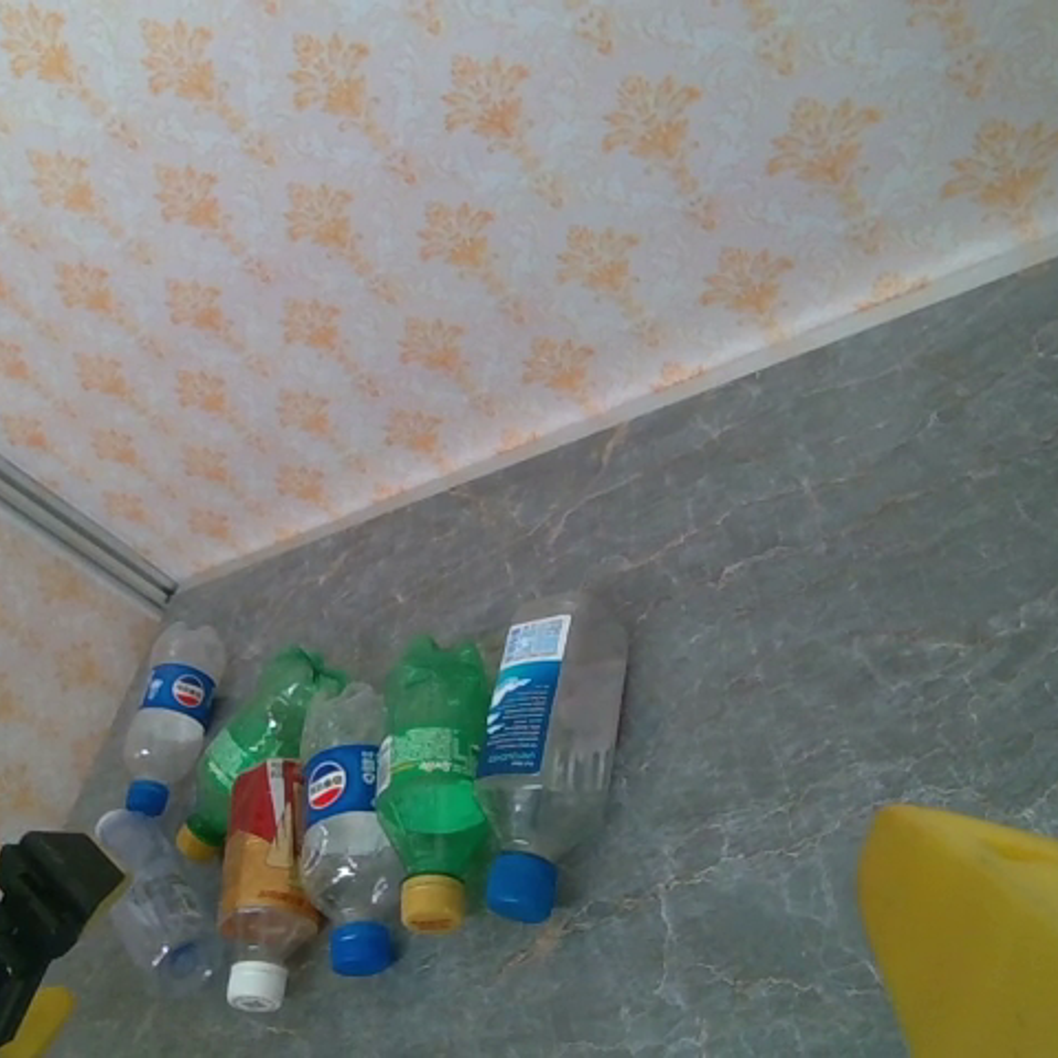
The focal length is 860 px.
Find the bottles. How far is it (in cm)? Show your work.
Pixel: (430, 796)
Opposite edges: (434, 642), (434, 931)
Size in pixels = 931 - 642 = 289 px
Real size ≈ 15.3 cm
Distance = focal length · real size / size in pixels = 860 · 15.3 / 289 = 45.5 cm
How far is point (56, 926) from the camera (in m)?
0.417
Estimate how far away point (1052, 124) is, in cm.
43.8
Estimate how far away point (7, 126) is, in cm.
58.0
